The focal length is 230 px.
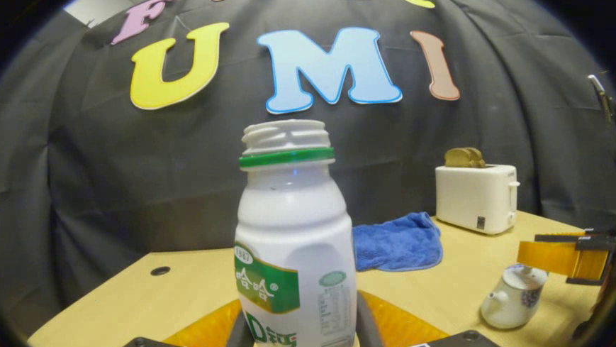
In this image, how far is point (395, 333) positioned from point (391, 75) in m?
0.68

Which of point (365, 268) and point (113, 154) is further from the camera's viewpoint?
point (113, 154)

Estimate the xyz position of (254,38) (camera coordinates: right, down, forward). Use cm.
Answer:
(-15.1, -45.8, 54.7)

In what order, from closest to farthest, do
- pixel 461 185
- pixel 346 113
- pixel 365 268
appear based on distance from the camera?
pixel 365 268 < pixel 461 185 < pixel 346 113

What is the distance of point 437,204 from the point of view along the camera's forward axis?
1.846 feet

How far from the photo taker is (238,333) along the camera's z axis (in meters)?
0.08

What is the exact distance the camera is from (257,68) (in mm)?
550

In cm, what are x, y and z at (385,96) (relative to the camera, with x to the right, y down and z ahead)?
(21.4, -24.6, 57.0)

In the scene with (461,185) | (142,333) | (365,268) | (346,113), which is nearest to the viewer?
(142,333)

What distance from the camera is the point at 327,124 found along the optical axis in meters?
0.57

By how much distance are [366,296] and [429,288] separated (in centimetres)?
24.0

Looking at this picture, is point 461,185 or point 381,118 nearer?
point 461,185

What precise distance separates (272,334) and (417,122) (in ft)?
2.13

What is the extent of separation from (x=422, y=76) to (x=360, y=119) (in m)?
0.29

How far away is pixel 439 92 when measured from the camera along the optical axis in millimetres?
586

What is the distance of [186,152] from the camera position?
1.799 feet

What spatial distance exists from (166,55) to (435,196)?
0.96 m

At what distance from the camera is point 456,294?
23.4cm

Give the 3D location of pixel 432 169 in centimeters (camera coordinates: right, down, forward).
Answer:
(35.7, -2.2, 58.5)

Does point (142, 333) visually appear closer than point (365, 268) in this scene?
Yes

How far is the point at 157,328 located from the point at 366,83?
0.77 metres

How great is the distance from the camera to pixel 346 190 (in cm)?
57.4

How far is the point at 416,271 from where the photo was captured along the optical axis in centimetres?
33.1
